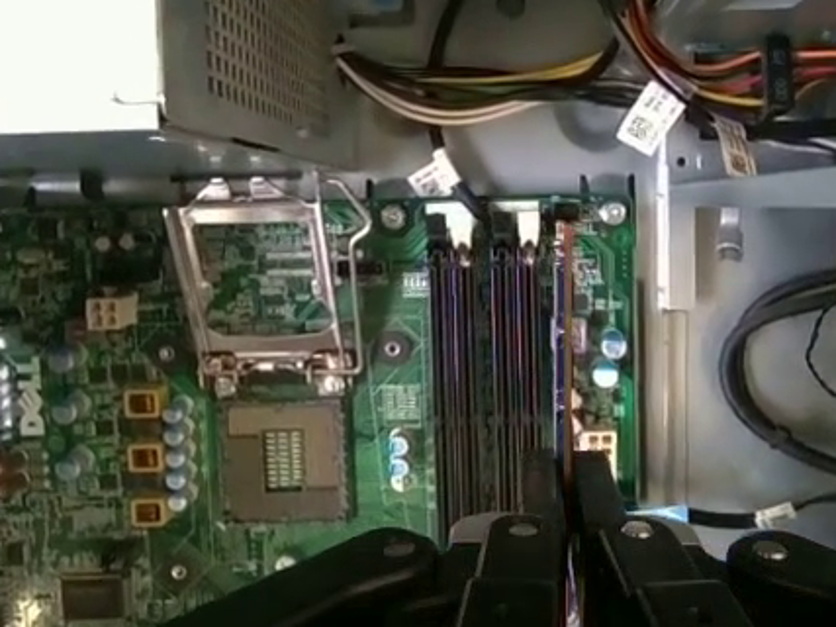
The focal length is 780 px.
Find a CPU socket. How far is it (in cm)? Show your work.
Position in the image: (275, 461)
Edges: (225, 463), (348, 459)
Apparent size = √((348 - 225)² + (463 - 459)²) = 123 px
Physical size ≈ 4.1 cm
Depth = focal length × physical size / apparent size = 780 × 4.1 / 123 = 26.0 cm
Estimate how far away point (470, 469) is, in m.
0.255
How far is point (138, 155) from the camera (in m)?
0.160
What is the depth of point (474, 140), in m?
0.261
